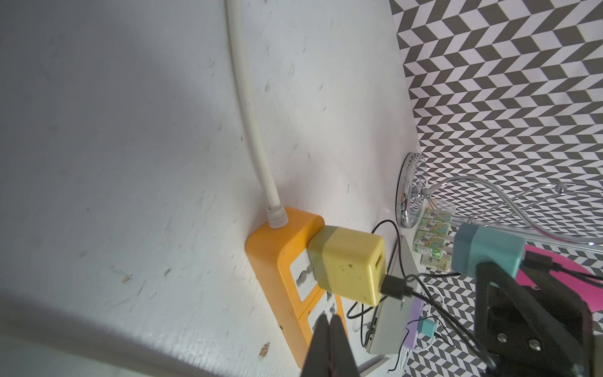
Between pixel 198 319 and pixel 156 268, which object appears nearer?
pixel 156 268

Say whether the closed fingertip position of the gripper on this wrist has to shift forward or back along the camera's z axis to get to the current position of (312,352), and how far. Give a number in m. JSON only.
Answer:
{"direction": "back", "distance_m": 0.026}

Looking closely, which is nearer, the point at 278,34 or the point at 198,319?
the point at 198,319

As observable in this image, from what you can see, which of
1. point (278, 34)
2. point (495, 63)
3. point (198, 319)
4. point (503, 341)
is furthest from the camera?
point (495, 63)

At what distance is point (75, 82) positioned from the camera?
0.249ft

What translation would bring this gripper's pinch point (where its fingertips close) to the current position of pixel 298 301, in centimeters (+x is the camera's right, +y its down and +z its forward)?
(-1.2, 1.6, 5.1)

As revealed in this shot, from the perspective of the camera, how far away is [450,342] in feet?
2.541

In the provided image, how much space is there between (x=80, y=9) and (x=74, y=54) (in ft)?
0.049

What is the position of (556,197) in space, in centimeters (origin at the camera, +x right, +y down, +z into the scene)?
(58.5, -0.6, 50.8)

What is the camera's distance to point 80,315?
0.268 feet

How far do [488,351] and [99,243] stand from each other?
11.31 inches

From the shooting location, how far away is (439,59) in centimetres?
32.9

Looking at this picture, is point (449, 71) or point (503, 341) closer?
point (503, 341)

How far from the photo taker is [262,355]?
0.549 feet

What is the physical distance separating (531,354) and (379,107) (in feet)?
0.928

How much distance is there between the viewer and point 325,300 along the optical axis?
0.174 meters

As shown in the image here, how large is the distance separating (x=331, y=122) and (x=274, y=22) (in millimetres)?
92

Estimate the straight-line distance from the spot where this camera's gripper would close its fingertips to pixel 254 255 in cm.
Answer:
6.1

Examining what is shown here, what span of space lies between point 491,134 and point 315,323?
48.3 cm

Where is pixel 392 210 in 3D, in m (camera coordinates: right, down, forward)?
(0.143, 0.021, 0.393)

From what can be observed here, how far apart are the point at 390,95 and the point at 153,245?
34.1 cm

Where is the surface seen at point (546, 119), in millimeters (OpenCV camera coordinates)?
(389, -126, 353)

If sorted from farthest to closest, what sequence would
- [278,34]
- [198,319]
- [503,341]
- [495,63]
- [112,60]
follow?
[495,63] → [503,341] → [278,34] → [198,319] → [112,60]

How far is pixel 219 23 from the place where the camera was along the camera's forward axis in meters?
0.113

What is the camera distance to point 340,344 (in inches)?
2.92

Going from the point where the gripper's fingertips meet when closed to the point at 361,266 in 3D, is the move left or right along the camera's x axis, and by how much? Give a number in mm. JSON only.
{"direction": "right", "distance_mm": 28}

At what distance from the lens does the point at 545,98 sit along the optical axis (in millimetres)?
325
